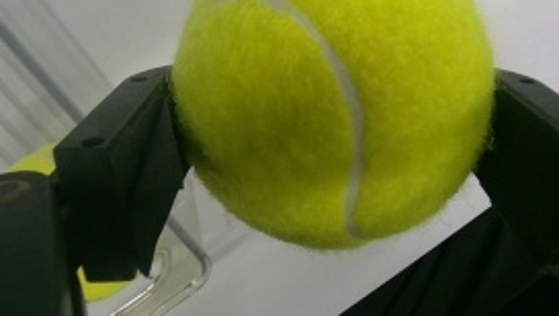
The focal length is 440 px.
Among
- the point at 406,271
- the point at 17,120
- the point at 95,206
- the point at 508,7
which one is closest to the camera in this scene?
the point at 95,206

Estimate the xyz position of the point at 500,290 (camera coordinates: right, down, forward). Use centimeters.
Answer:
(17.8, 10.6, 35.3)

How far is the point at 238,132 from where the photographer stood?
8.9 cm

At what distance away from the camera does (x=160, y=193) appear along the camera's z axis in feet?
0.313

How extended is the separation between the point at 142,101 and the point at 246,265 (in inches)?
7.37

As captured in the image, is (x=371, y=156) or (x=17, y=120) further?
(x=17, y=120)

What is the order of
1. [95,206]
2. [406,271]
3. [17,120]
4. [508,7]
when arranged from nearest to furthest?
[95,206] → [17,120] → [508,7] → [406,271]

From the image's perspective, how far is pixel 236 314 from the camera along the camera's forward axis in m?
0.273

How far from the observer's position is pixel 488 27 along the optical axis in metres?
0.247

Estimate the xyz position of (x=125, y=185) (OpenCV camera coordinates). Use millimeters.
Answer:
(-27, 5, 79)

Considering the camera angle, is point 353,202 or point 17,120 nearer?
point 353,202

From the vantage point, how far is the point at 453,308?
1.190 feet

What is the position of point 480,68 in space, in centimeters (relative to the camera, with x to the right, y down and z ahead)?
(4.1, -1.8, 8.8)

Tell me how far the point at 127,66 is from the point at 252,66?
14.4cm

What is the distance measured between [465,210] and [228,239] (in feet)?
0.508

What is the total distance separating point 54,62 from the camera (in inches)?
7.90

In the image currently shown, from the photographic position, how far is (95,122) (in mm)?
82

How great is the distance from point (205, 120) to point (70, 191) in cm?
2.9

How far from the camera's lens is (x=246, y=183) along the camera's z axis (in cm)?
9.3

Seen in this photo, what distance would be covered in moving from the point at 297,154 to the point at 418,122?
0.024 meters

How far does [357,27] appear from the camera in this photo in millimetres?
77

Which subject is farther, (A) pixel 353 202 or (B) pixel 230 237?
(B) pixel 230 237
